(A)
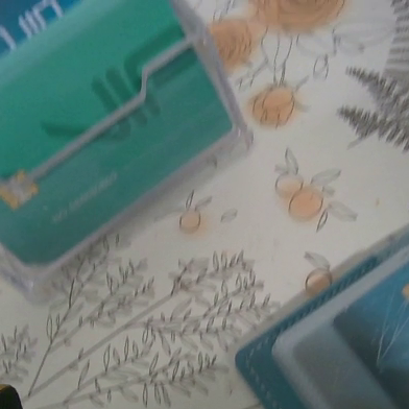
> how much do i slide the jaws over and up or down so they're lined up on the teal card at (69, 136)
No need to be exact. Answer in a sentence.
To point right at the teal card at (69, 136), I need to shift 5 cm to the left and 5 cm up.
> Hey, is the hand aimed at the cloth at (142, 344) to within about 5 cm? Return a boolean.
true
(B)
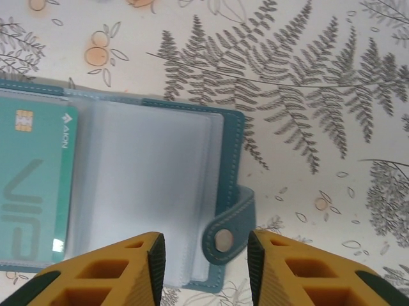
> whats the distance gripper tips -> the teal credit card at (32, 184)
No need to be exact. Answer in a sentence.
The Euclidean distance from the gripper fingertips to the teal credit card at (32, 184) is 10 cm.
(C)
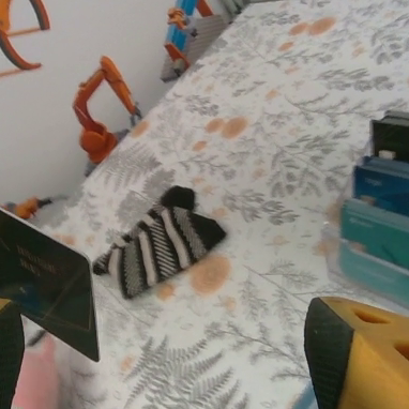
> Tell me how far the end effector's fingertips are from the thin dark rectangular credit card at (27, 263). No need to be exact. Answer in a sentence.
From the end effector fingertips to the thin dark rectangular credit card at (27, 263) it is 5 cm.
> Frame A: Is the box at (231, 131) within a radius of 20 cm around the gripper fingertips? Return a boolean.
true
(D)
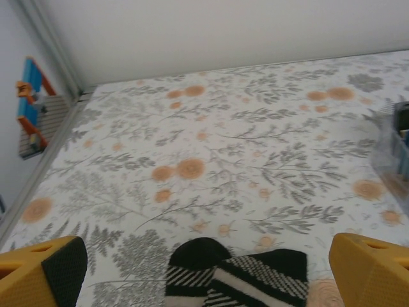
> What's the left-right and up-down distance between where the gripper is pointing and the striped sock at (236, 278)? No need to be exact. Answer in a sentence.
To center the striped sock at (236, 278) on the tool axis, the gripper moves 3 cm to the right and 13 cm down.
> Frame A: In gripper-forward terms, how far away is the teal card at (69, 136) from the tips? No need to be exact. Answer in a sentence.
The remaining forward travel before the fingers are even with the teal card at (69, 136) is 7 cm.
